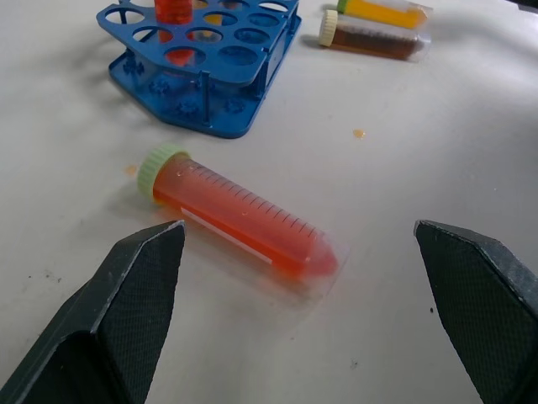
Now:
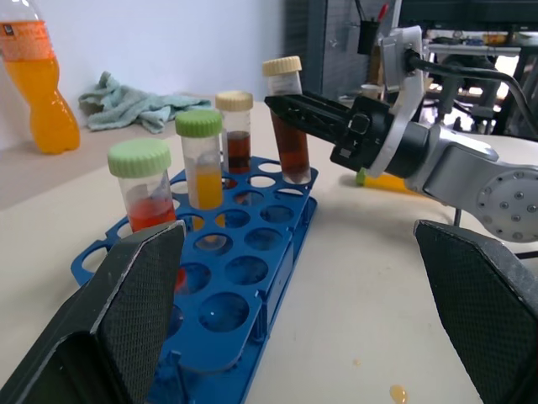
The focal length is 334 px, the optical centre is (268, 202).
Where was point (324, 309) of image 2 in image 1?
[307, 88]
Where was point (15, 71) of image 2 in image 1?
out of view
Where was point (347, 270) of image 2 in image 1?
[326, 68]
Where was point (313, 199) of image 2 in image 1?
[298, 16]
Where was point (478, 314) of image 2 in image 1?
on the gripper
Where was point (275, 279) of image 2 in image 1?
[273, 49]
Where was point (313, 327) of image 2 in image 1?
[299, 97]
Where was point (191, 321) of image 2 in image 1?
[213, 57]
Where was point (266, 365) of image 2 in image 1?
[263, 113]
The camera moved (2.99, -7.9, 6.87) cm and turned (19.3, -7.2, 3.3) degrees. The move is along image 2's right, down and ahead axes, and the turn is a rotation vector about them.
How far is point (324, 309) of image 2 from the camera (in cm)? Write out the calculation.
Same point in image 1: (307, 88)
Lens distortion: small
Without the rotation = (307, 88) rotated by (-19.3, 7.2, -3.3) degrees = (344, 200)
Shift in y = 200 - 309 = -109 px
Pixels from centre = 200 - 202 = -2 px
Depth = (focal length * move down - pixels from centre * move ahead) / shift = (334 * (-7.9) - (-2) * 6.87) / (-109) = (-2638.6 - (-13.74)) / (-109) = -2624.86 / (-109) = 24.1 cm
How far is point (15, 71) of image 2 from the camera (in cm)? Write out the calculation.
Same point in image 1: out of view, so can't triangulate
Depth by eye: about 44.2 cm
